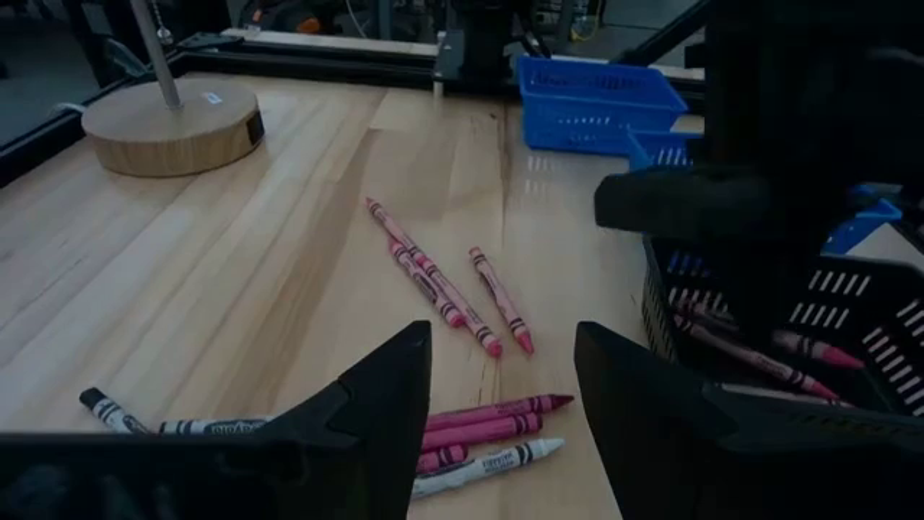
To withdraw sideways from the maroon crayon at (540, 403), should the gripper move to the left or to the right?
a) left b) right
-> a) left
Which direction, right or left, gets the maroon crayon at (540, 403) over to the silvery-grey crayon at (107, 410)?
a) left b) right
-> a) left
